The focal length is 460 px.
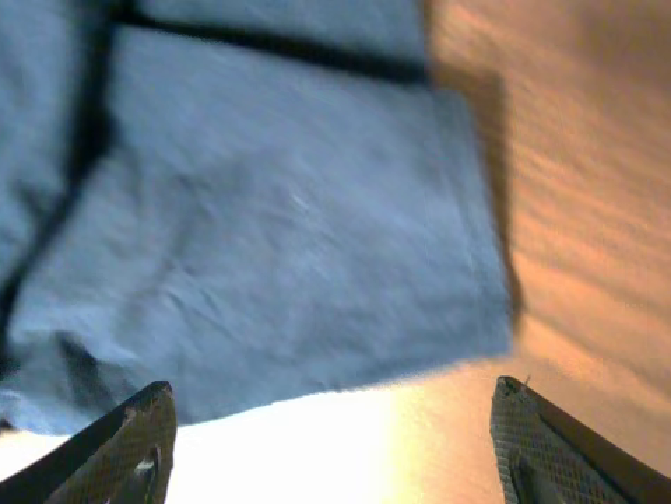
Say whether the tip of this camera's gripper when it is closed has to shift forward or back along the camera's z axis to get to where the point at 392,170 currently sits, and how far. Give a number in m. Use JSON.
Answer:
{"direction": "forward", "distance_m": 0.104}

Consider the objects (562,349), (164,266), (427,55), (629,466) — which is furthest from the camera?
(164,266)

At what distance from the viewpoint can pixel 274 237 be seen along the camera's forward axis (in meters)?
0.223

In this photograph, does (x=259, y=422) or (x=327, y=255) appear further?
(x=259, y=422)

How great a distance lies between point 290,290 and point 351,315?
1.30 inches

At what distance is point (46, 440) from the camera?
0.904 ft

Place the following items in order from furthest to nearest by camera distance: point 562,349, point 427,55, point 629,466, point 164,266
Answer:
point 164,266, point 562,349, point 427,55, point 629,466

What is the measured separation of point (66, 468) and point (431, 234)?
170mm

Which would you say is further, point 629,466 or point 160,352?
point 160,352

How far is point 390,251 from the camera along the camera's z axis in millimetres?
213

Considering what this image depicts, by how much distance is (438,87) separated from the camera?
0.195 metres

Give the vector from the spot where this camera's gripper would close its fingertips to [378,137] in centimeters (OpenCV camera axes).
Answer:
(2.0, -8.4, 10.1)

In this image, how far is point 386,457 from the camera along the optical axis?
0.795 feet

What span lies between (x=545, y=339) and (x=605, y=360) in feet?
0.095

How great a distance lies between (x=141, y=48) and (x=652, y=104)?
224 millimetres

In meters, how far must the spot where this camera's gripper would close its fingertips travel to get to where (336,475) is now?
0.179

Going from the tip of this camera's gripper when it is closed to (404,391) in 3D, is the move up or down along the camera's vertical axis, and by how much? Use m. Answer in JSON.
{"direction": "down", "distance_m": 0.036}

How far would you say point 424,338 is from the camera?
0.728 ft

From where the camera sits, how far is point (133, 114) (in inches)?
8.60

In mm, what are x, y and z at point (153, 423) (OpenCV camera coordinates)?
(-34, 32, 84)

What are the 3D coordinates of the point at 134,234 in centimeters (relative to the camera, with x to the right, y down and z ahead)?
(-10.4, -0.9, 23.4)

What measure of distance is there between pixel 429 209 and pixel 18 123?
0.608 ft

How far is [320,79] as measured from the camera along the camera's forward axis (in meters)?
0.199

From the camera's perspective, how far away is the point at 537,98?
0.625 ft

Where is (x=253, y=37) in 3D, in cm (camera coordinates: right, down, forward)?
(-3.7, -9.6, 20.2)

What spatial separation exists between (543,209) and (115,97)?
206 mm
